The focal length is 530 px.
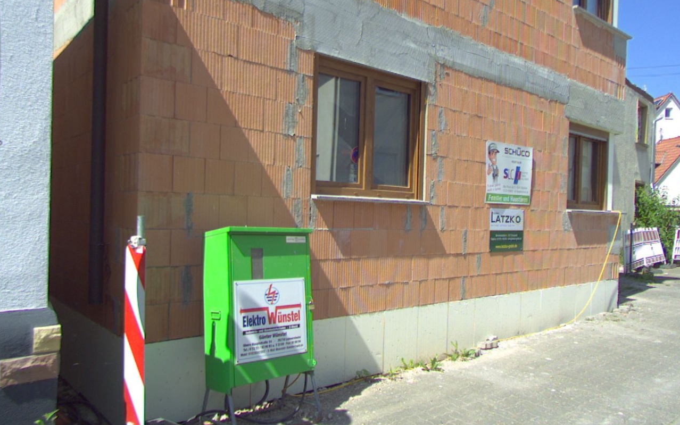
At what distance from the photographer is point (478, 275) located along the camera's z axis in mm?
6145

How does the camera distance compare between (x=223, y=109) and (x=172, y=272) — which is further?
(x=223, y=109)

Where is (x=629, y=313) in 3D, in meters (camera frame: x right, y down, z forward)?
(4.16, 1.40, 7.92)

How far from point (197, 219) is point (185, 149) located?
50 cm

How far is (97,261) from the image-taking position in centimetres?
411

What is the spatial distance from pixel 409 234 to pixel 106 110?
301 cm

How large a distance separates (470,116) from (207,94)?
322 cm

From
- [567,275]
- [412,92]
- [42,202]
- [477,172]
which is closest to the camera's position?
[42,202]

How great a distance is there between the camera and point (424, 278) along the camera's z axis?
5515 mm

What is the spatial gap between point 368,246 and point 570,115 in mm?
4178

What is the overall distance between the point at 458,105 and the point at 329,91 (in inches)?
68.1

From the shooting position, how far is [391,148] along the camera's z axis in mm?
5375

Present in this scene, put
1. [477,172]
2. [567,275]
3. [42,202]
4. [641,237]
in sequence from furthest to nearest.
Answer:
[641,237] > [567,275] > [477,172] > [42,202]

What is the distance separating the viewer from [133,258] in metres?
2.97

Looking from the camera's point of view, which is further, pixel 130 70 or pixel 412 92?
pixel 412 92

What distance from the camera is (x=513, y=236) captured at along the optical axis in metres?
6.61

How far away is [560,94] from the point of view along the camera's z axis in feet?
24.0

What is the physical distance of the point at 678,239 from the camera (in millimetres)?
16460

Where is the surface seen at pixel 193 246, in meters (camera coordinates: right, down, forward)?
(-1.07, 0.23, 3.78)

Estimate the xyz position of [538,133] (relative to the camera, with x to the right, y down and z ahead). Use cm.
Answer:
(253, -97, 696)

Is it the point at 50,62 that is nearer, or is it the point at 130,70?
the point at 50,62

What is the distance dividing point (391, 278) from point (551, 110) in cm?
357

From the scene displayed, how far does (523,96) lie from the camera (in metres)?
6.70
